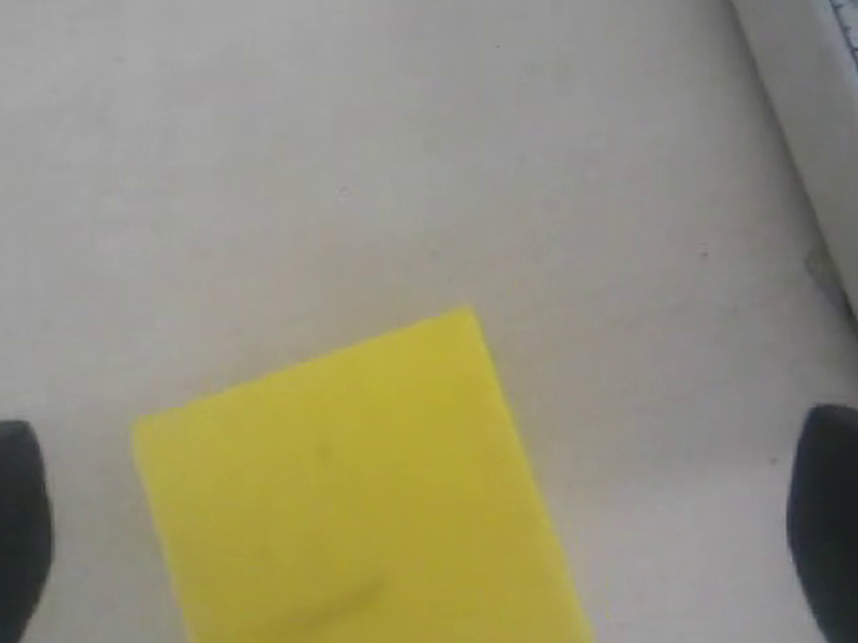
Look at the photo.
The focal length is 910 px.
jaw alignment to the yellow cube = left: 0.7 centimetres, then down: 2.4 centimetres
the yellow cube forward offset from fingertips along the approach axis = 1.8 centimetres
